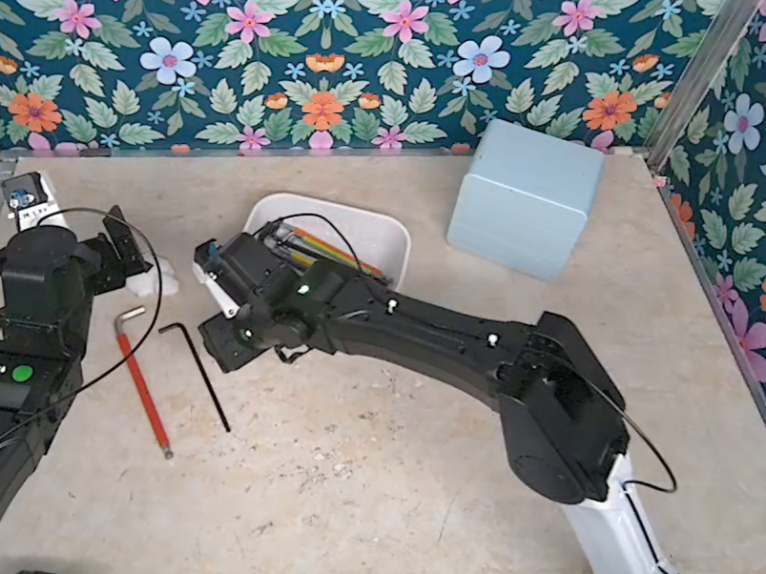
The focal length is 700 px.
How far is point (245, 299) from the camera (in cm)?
72.8
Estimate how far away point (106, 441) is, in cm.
91.1
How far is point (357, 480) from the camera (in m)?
0.88
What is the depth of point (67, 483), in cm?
88.2
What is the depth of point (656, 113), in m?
1.21
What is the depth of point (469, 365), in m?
0.55
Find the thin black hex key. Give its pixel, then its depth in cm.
(200, 367), 96.8 cm
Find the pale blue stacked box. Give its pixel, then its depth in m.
(528, 200), 0.949 m
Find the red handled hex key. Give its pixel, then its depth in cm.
(122, 339), 99.4 cm
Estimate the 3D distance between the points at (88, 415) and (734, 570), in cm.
80.7
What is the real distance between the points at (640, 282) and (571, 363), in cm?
61.7
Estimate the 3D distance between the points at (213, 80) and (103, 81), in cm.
18.1
